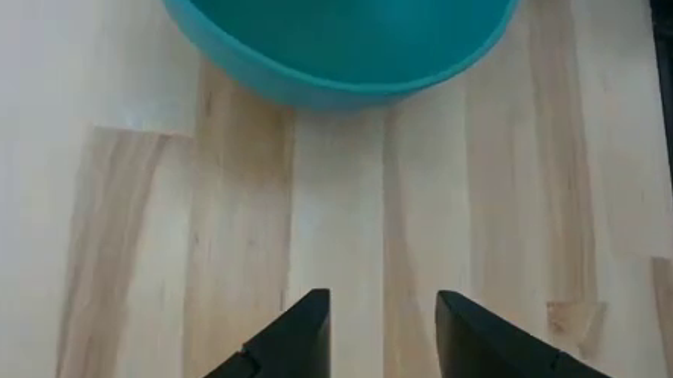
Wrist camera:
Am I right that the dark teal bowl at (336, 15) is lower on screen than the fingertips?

No

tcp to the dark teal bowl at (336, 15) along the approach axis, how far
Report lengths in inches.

6.3 in

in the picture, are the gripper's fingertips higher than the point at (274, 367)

Yes

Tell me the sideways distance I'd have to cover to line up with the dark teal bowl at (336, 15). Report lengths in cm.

Left: 1.2 cm

